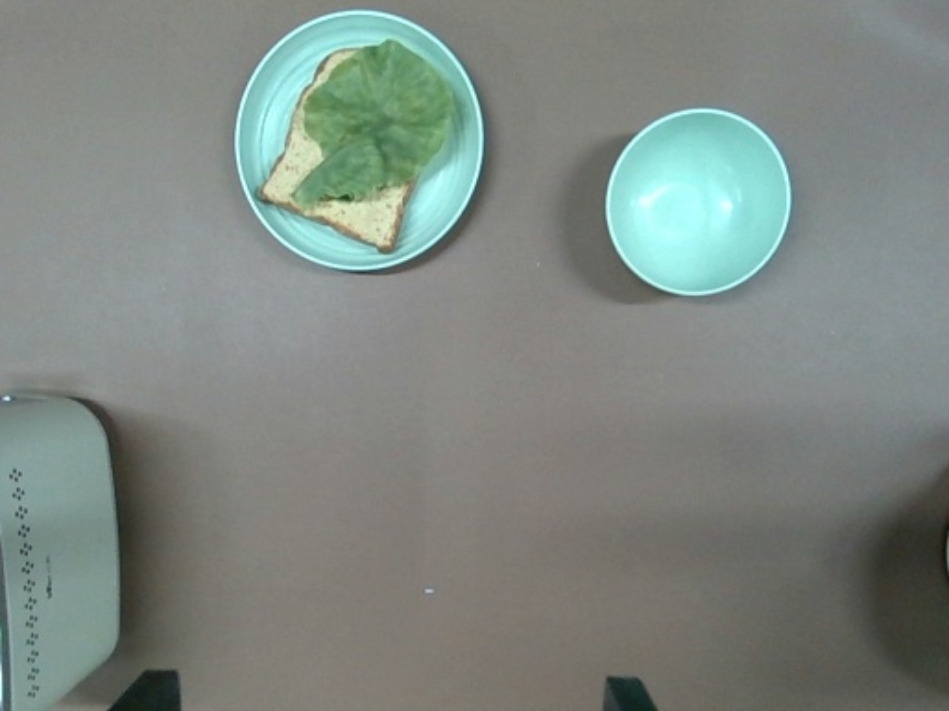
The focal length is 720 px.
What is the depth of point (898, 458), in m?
0.592
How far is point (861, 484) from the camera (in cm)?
59.7
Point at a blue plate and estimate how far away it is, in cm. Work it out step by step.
Position in the image: (445, 183)
Edges: (235, 141), (482, 141)
Span in pixels = 482 - 235 = 247 px
True span: about 19.9 cm
Distance = focal length * true span / span in pixels = 720 * 19.9 / 247 = 58.0 cm
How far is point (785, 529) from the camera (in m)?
0.606
